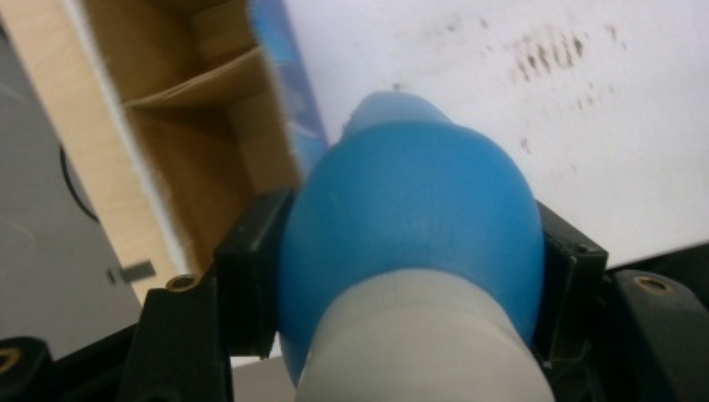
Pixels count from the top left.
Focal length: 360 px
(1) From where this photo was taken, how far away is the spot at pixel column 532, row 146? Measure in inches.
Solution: Estimated at 14.8 inches.
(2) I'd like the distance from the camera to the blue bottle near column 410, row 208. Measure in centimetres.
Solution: 7.1 centimetres, roughly.
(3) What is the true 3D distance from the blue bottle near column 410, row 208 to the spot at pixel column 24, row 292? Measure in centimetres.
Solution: The distance is about 160.7 centimetres.
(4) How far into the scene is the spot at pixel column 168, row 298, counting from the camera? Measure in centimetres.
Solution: Somewhere near 6.6 centimetres.
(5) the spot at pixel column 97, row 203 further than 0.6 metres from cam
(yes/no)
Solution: no
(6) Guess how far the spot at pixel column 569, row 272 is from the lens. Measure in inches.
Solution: About 2.9 inches from the camera.
